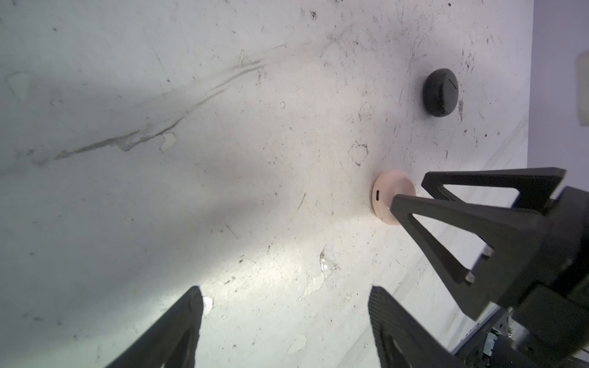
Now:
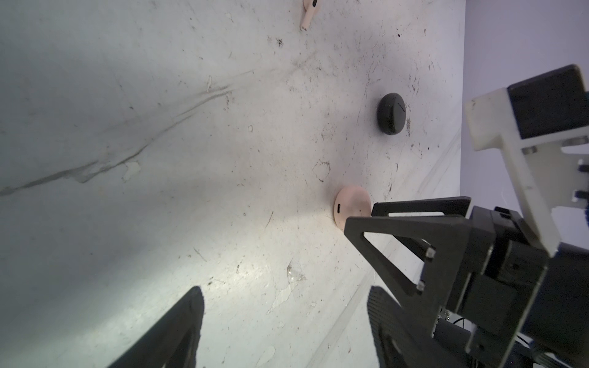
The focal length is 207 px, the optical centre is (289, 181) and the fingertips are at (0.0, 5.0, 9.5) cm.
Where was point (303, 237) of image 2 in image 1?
[337, 223]
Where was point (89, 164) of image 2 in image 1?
[131, 133]
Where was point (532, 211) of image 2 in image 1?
out of view
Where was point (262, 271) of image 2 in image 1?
[294, 255]
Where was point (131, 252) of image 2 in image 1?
[167, 222]
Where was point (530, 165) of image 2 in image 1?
out of view
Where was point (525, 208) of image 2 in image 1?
out of view
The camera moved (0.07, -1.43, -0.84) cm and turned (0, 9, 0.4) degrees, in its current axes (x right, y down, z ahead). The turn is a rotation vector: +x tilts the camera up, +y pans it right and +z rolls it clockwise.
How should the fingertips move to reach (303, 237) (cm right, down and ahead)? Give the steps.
In image 1: (337, 223)
Lens distortion: small, but non-square pixels can throw off triangulation
Depth by eye ≈ 19.1 cm
Right of the camera ≈ 1.3 cm
Down from the camera ≈ 4.8 cm
Offset = (right, down, depth) - fingertips = (1.3, 4.8, 19.1) - (0.0, 5.0, 9.5) = (1.3, -0.2, 9.6) cm
Would the fingertips close on that exact spot? no
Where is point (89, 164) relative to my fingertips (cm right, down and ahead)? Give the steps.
In image 1: (131, 133)
Lens distortion: small
Corrected for the turn = (131, 133) rotated by (0, -9, -0.4) degrees = (72, 127)
Disparity in y = 127 - 164 = -37 px
Pixels from centre = 127 - 181 = -54 px
Depth = (focal length * move down - pixels from centre * move ahead) / disparity = (207 * (-1.43) - (-54) * (-0.84)) / (-37) = (-296.01 - 45.36) / (-37) = -341.37 / (-37) = 9.2 cm
Right of the camera = (x - centre x) * depth / focal length = (89 - 289) * 9.2 / 207 = -8.9 cm
Down from the camera = (y - centre y) * depth / focal length = (164 - 181) * 9.2 / 207 = -0.8 cm
Offset = (right, down, depth) - fingertips = (-8.9, -0.8, 9.2) - (0.0, 5.0, 9.5) = (-8.9, -5.8, -0.3) cm
Would the fingertips close on that exact spot? no
